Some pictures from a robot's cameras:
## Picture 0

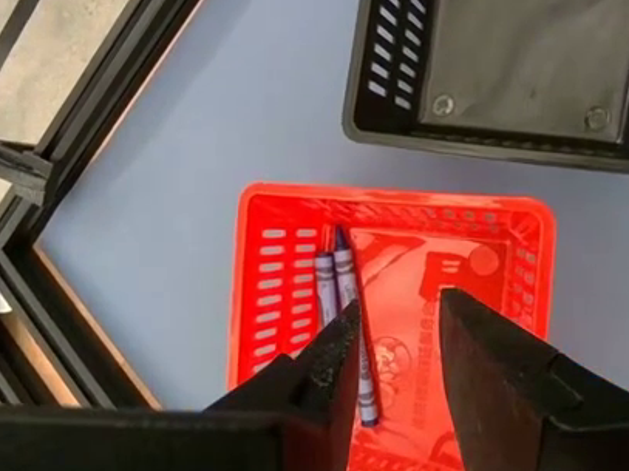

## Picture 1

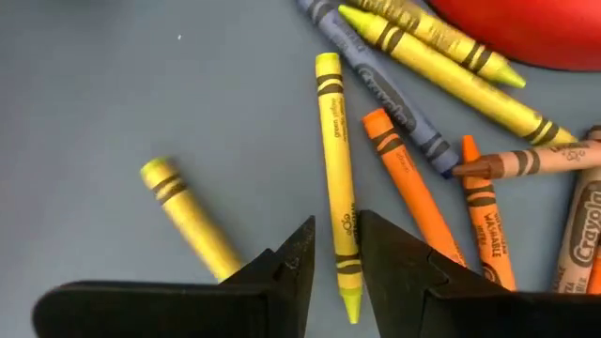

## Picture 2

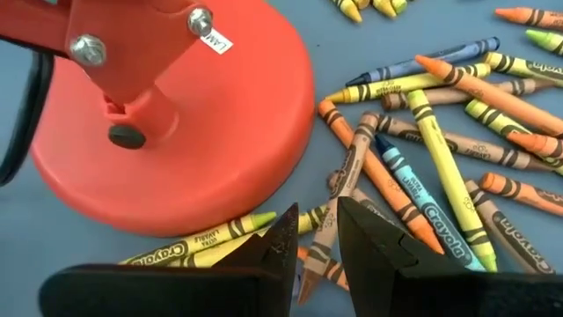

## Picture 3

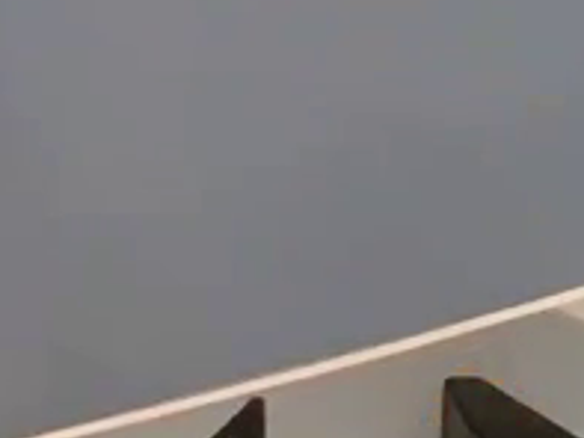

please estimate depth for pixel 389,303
9.6 inches

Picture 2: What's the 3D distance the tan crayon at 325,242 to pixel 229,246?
1.7 inches

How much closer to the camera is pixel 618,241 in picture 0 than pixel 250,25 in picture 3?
2.2 inches

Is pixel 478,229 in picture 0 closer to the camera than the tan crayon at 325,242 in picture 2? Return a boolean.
False

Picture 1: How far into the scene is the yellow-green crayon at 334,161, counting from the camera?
4.1 inches

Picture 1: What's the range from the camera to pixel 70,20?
4.4 inches

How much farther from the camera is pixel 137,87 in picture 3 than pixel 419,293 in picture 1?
7.4 inches

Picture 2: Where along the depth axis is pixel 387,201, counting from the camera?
5.4 inches

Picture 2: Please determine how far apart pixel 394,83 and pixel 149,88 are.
4.8 inches

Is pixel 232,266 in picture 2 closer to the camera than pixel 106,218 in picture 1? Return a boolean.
True

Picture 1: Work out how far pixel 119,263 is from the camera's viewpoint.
4.4 inches

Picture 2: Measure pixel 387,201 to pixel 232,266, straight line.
3.9 inches

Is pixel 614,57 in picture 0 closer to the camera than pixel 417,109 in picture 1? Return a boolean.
False

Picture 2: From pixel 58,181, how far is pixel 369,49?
7.0 inches

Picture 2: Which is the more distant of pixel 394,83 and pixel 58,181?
Pixel 394,83

